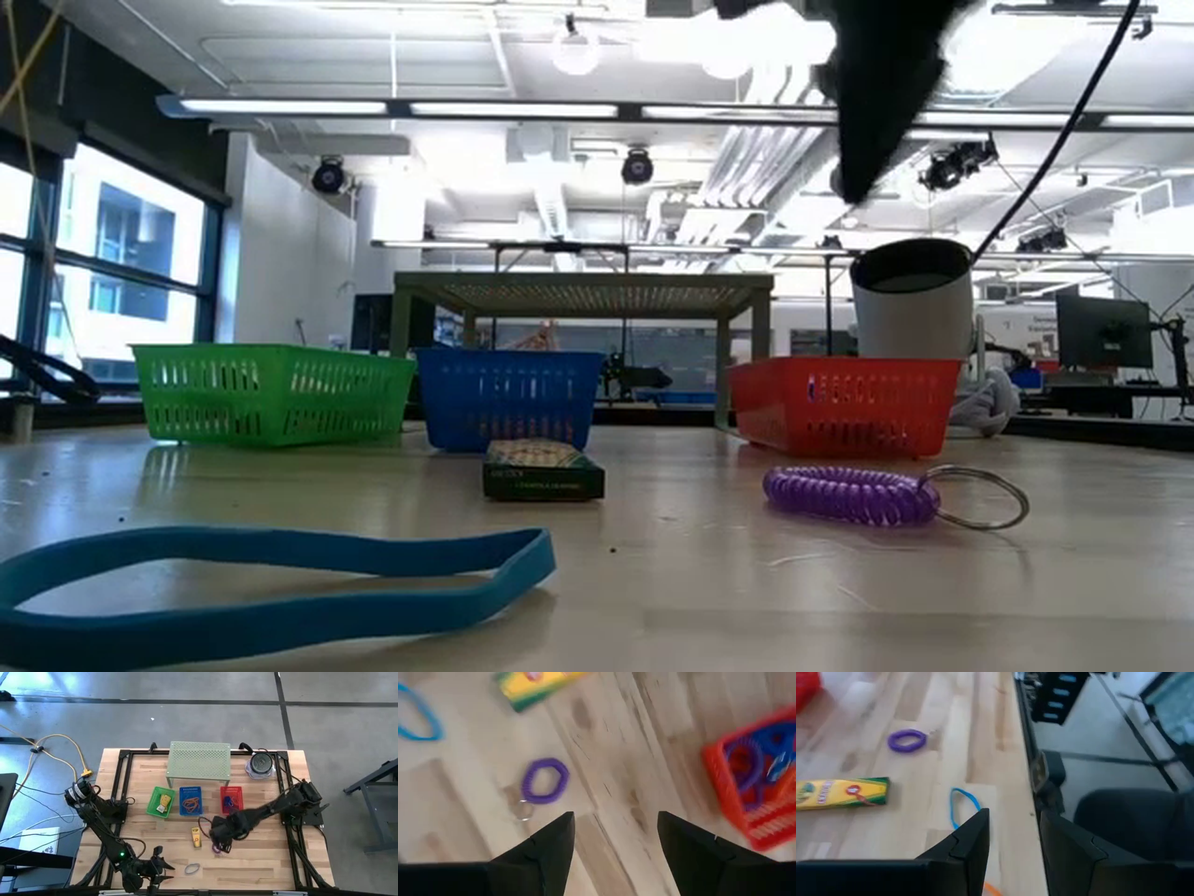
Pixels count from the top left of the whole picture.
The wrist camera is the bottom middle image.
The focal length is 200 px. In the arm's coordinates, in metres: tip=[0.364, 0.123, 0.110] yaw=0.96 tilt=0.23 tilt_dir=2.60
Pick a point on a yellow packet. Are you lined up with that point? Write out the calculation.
Yellow packet: pixel (538, 684)
Where the gripper would land: (612, 787)
Offset right in the image: about -0.074 m
Offset up in the image: about 0.102 m
Image right, in the arm's axes = (cos(yaw), sin(yaw)) = (cos(0.96), sin(0.96)) = (0.574, 0.819)
Image up, in the arm's axes = (-sin(yaw), cos(yaw)) = (-0.819, 0.574)
Move = offset right * image right + offset up * image up = -0.074 * (0.574, 0.819) + 0.102 * (-0.819, 0.574) = (-0.126, -0.002) m
Goal = tip + move = (0.364, 0.123) + (-0.126, -0.002) = (0.238, 0.121) m
Length of the move = sqrt((-0.126)^2 + (-0.002)^2) = 0.126 m
Lined up (within 0.02 m)? 0.126 >= 0.02, so no
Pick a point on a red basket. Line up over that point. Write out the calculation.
Red basket: pixel (752, 787)
Where the gripper would land: (612, 787)
Offset right in the image: about 0.153 m
Offset up in the image: about 0.001 m
Image right, in the arm's axes = (cos(yaw), sin(yaw)) = (cos(0.96), sin(0.96)) = (0.574, 0.819)
Image up, in the arm's axes = (-sin(yaw), cos(yaw)) = (-0.819, 0.574)
Move = offset right * image right + offset up * image up = 0.153 * (0.574, 0.819) + 0.001 * (-0.819, 0.574) = (0.087, 0.126) m
Goal = tip + move = (0.364, 0.123) + (0.087, 0.126) = (0.451, 0.249) m
Length of the move = sqrt(0.087^2 + 0.126^2) = 0.153 m
Already lined up (within 0.02 m)? 0.153 >= 0.02, so no
